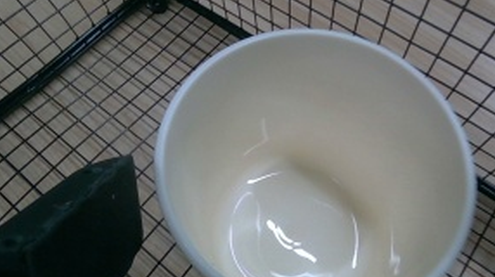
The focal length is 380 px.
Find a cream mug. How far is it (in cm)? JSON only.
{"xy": [315, 177], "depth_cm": 16.6}
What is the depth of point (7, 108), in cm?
21.5
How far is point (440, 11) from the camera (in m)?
0.25
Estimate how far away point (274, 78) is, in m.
0.13
